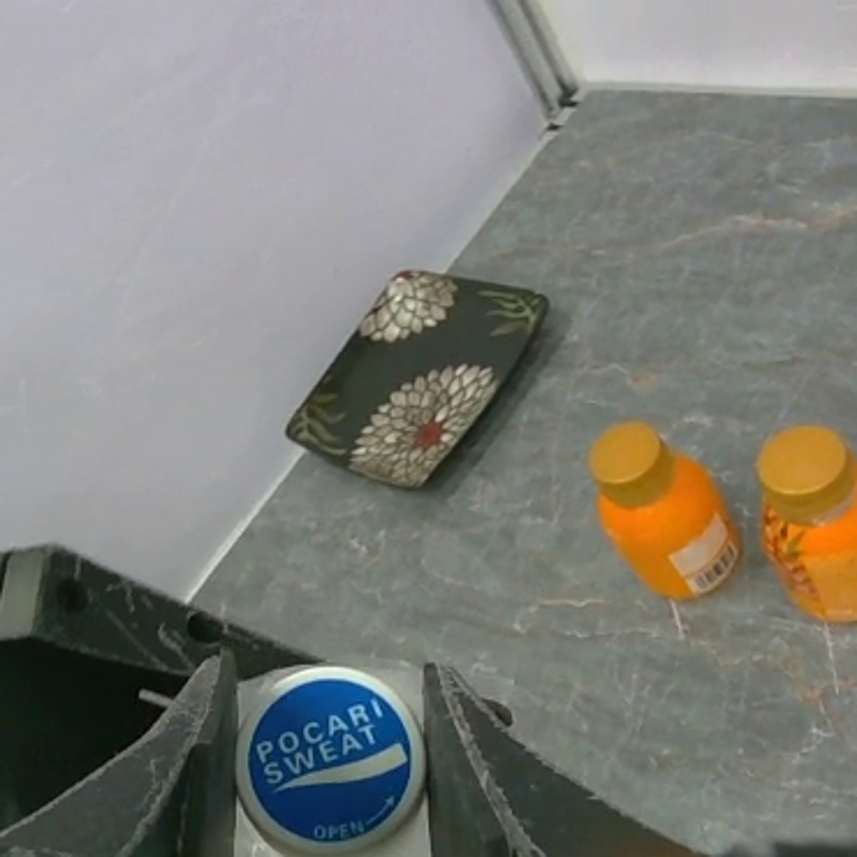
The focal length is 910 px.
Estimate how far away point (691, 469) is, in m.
0.485
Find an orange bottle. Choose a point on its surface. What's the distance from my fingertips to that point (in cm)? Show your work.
Where the fingertips would meet: at (338, 684), depth ≈ 14.9 cm
Orange bottle: at (663, 515), depth ≈ 48.0 cm
Forward = object depth - fingertip depth = 48.0 - 14.9 = 33.1 cm
Right of the fingertips ≈ 16.8 cm
Down from the fingertips ≈ -4.3 cm
Distance = √(forward² + right² + down²) = √(33.1² + 16.8² + (-4.3)²) = 37.4 cm
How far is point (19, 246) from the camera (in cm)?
68.0
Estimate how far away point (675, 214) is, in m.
0.699
